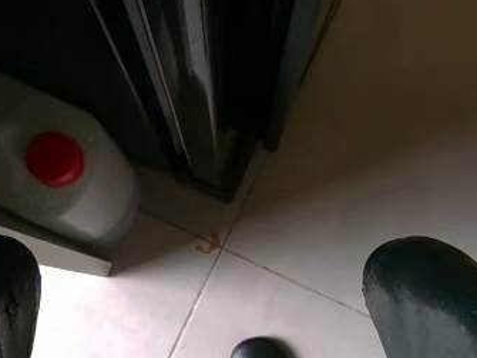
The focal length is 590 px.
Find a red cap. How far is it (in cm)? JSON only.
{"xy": [54, 159], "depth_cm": 43.8}
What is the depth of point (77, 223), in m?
0.498
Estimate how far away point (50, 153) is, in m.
0.437
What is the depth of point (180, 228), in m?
0.663
